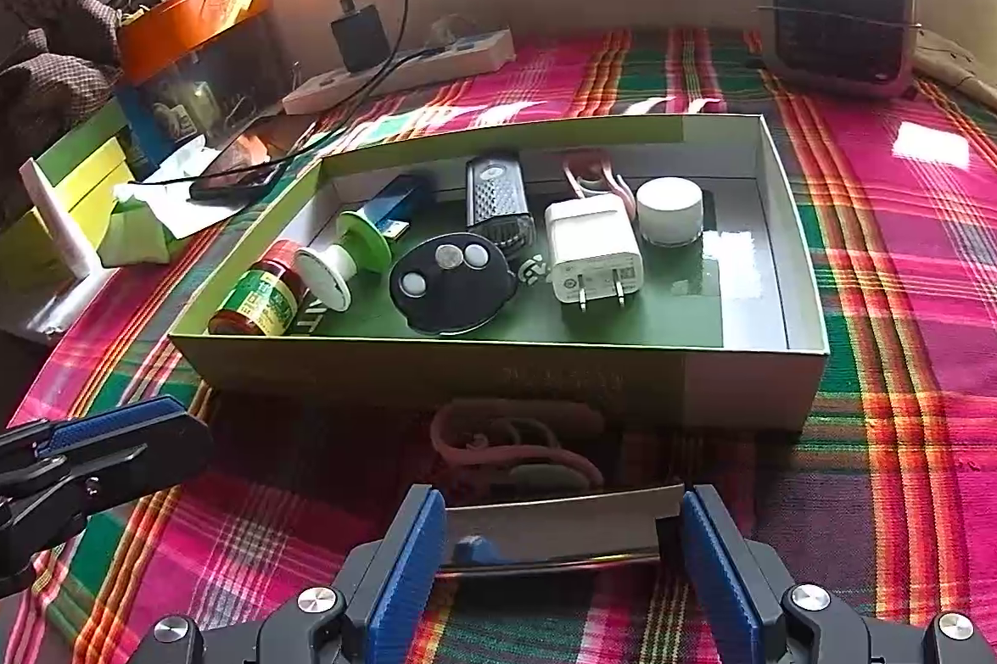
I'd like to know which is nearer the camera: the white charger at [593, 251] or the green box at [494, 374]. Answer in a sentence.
In this photo, of the white charger at [593, 251] and the green box at [494, 374], the one closer to the camera is the green box.
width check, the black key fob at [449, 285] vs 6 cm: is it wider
nope
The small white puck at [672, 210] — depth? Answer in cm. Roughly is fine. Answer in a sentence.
The small white puck at [672, 210] is at a depth of 19 cm.
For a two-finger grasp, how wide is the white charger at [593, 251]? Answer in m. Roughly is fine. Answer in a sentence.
The estimated width of the white charger at [593, 251] is 0.03 m.
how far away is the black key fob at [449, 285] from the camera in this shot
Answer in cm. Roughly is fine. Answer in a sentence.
The black key fob at [449, 285] sits 19 cm from the camera.
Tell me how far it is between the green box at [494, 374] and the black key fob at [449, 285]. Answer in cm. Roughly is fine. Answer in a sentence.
Measured in 3D, the distance from the green box at [494, 374] to the black key fob at [449, 285] is 6 cm.
